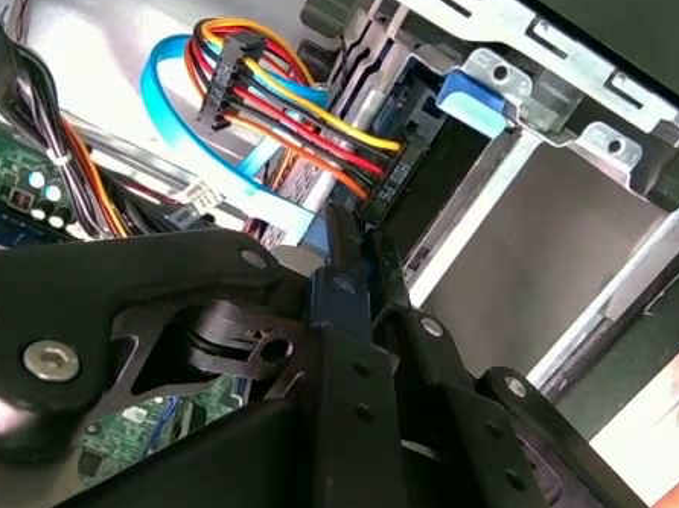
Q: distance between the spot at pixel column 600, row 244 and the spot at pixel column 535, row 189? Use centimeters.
6.6 cm.

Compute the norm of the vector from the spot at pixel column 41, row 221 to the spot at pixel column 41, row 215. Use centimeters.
0.6 cm.

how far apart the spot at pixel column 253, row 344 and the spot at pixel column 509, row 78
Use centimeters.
8.7 cm.

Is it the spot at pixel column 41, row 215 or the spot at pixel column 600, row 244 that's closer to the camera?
The spot at pixel column 600, row 244.

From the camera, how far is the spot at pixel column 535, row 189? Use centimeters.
26.3 cm.

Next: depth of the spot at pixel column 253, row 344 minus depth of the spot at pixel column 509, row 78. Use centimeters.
-3.4 cm.

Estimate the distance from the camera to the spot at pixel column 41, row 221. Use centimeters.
29.5 cm.

